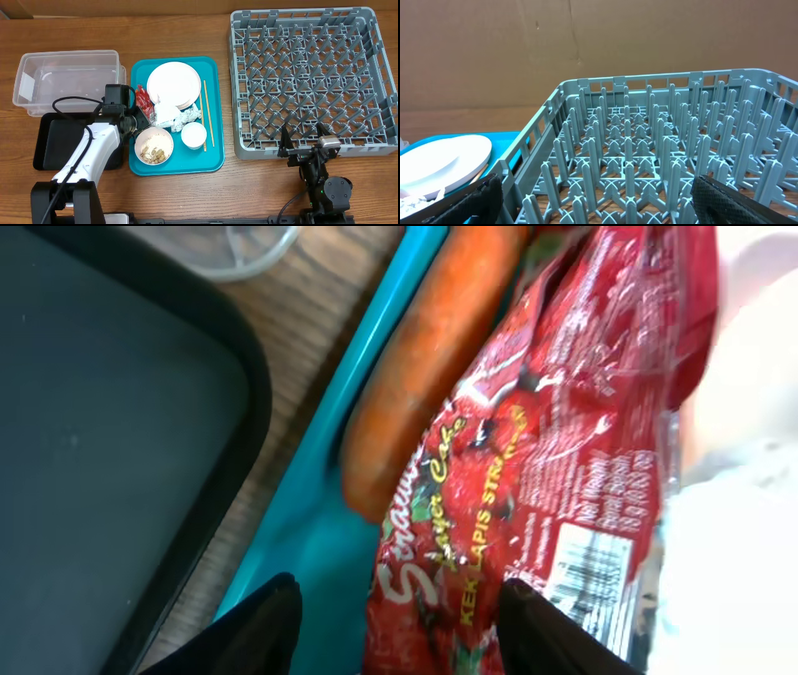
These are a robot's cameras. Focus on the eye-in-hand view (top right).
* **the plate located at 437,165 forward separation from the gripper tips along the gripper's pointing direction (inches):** 7.9
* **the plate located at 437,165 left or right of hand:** left
